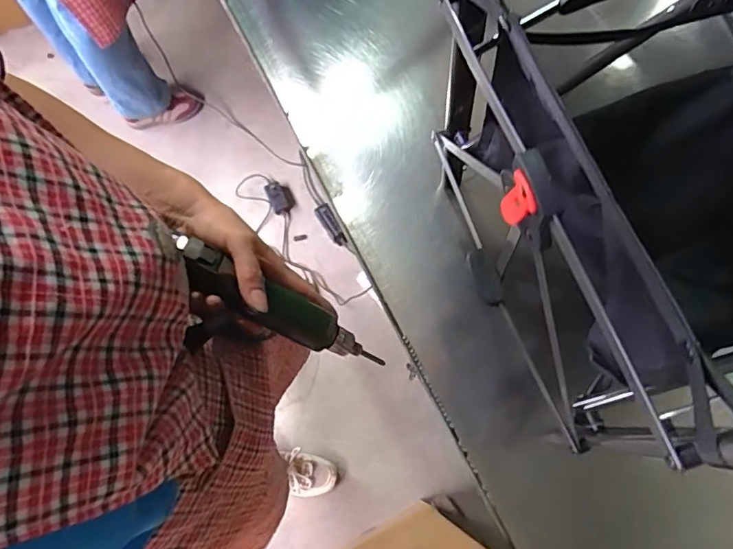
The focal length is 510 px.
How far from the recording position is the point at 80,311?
225 mm

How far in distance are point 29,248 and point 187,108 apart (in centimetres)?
150.4

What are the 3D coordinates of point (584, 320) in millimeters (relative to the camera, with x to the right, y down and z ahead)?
(270, 58, 637)

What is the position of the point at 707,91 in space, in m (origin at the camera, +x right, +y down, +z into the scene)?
(0.378, -0.203, 0.572)

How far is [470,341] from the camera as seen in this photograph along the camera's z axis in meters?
0.725

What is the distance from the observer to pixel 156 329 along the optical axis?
290 mm

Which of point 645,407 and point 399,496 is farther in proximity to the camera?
point 399,496

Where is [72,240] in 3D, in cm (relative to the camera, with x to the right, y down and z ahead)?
(-14.0, -1.6, 23.9)

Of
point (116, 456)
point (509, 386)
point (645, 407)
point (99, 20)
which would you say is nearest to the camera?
point (116, 456)

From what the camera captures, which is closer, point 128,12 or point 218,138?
point 128,12

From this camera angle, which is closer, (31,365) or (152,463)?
(31,365)

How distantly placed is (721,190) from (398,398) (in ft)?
3.039

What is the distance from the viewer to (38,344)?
0.681 feet

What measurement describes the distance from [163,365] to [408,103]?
62.7 centimetres

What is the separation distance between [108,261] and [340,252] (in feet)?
4.052

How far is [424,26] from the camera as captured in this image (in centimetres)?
85.8

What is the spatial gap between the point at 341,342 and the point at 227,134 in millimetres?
1270

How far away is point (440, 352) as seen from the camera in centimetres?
75.5

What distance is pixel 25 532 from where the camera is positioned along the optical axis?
0.662 ft

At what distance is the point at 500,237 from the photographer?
792 millimetres

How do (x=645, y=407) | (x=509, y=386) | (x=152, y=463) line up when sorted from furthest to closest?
1. (x=509, y=386)
2. (x=645, y=407)
3. (x=152, y=463)

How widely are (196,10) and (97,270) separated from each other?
1.935 metres

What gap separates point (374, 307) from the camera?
1403 mm
